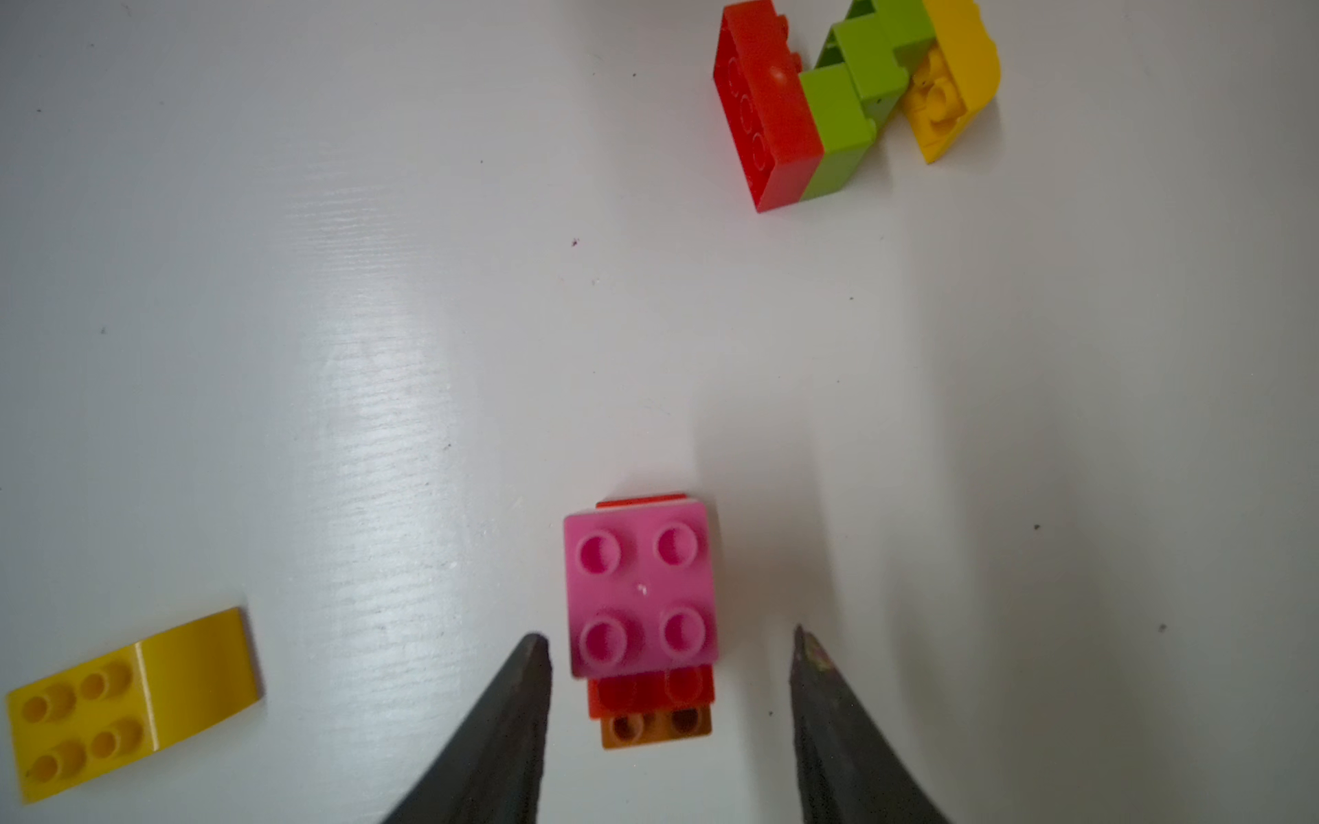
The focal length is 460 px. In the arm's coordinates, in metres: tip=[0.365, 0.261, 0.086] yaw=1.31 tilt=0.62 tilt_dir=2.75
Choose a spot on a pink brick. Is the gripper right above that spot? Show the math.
Pink brick: at (643, 599)
Spot straight below the gripper: (659, 639)
Gap right in the image ≈ -0.004 m
Gap up in the image ≈ 0.008 m
Image right, in the arm's axes = (cos(yaw), sin(yaw)) = (cos(1.31), sin(1.31)) = (0.258, 0.966)
Image up, in the arm's axes = (-sin(yaw), cos(yaw)) = (-0.966, 0.258)
Move = gap right * image right + gap up * image up = -0.004 * (0.258, 0.966) + 0.008 * (-0.966, 0.258) = (-0.009, -0.002) m
New position = tip + move = (0.365, 0.261) + (-0.009, -0.002) = (0.356, 0.259) m
Length of the move = sqrt((-0.009)^2 + (-0.002)^2) = 0.009 m
Lined up (within 0.02 m)? 0.009 < 0.02, so yes
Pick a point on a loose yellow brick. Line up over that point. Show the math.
Loose yellow brick: at (136, 702)
Spot straight below the gripper: (659, 639)
Gap right in the image ≈ -0.156 m
Gap up in the image ≈ -0.028 m
Image right, in the arm's axes = (cos(yaw), sin(yaw)) = (cos(1.31), sin(1.31)) = (0.258, 0.966)
Image up, in the arm's axes = (-sin(yaw), cos(yaw)) = (-0.966, 0.258)
Move = gap right * image right + gap up * image up = -0.156 * (0.258, 0.966) + (-0.028) * (-0.966, 0.258) = (-0.013, -0.158) m
New position = tip + move = (0.365, 0.261) + (-0.013, -0.158) = (0.352, 0.103) m
Length of the move = sqrt((-0.013)^2 + (-0.158)^2) = 0.159 m
Lined up before moving (within 0.02 m)? 0.159 >= 0.02, so no
